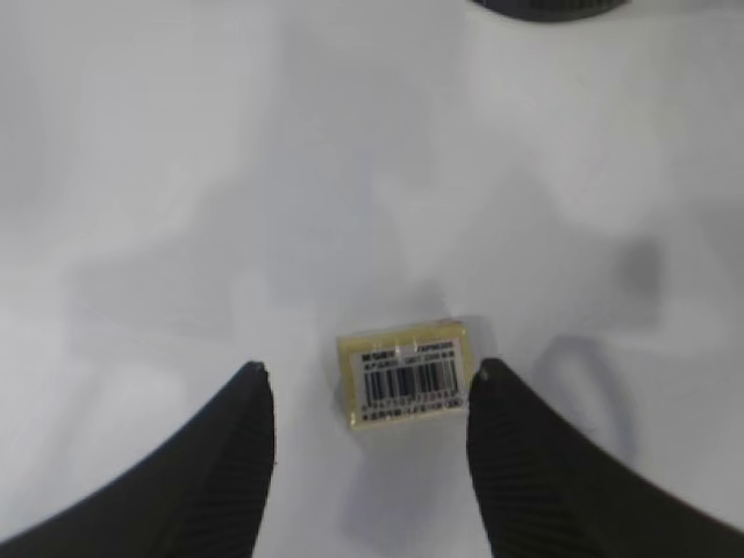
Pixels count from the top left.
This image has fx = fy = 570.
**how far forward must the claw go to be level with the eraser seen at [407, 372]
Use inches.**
0.7

